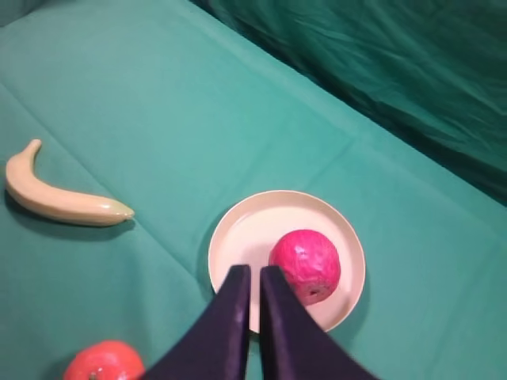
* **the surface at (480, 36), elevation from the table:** 170 mm
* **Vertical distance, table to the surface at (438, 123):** 32 mm
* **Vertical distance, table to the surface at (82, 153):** 0 mm
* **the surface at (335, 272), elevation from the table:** 61 mm
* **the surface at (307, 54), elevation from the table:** 17 mm
